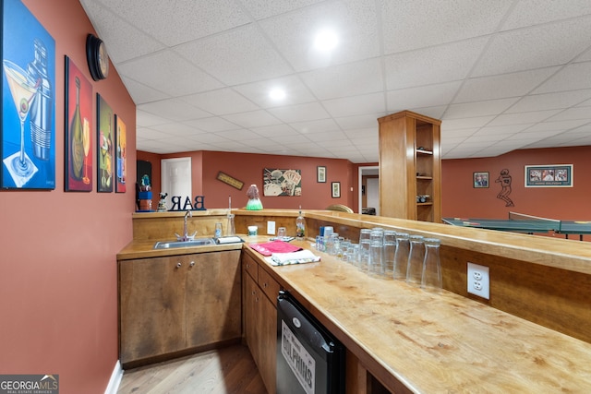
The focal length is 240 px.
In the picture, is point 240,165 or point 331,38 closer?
point 331,38

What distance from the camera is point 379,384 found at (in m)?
0.73

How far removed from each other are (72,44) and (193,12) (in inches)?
24.3

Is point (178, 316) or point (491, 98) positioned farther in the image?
point (491, 98)

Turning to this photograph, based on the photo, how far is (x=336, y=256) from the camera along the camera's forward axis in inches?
64.3

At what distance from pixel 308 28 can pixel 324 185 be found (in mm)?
5432

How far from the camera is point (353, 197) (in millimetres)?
7898

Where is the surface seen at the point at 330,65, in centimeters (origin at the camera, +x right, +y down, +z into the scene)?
(27, -105, 189)

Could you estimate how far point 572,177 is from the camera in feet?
17.2

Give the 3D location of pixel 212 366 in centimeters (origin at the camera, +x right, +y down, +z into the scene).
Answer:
(-65, 133, 187)

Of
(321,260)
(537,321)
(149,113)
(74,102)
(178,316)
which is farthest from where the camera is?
(149,113)

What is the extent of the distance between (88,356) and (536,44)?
10.9ft

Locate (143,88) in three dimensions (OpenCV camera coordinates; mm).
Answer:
(-1444, -1036, 2266)

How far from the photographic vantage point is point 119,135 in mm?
1938

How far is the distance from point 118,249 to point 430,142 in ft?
12.4

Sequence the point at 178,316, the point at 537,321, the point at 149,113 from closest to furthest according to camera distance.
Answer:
the point at 537,321 < the point at 178,316 < the point at 149,113

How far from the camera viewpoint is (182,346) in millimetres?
1952

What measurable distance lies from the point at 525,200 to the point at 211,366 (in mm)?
7313

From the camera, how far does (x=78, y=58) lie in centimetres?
120

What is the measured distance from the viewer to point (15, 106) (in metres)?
0.70

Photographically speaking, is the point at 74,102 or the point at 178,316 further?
the point at 178,316

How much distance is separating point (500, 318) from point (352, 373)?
54 centimetres

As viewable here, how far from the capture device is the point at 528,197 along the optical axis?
563 cm
